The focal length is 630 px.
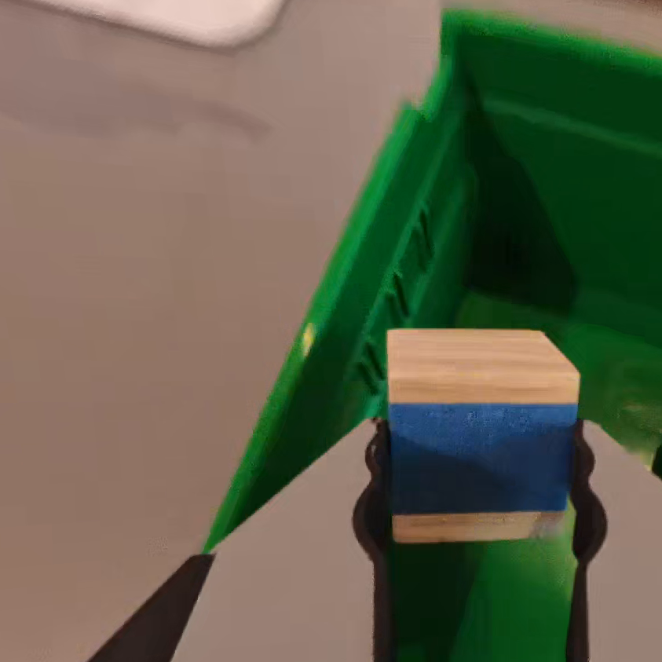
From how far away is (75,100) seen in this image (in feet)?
1.19

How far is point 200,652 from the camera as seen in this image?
7.6cm

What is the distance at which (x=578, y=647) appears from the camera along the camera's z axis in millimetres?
67

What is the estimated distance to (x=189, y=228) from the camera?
320 mm

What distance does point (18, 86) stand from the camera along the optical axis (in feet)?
1.23

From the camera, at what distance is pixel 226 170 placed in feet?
1.08
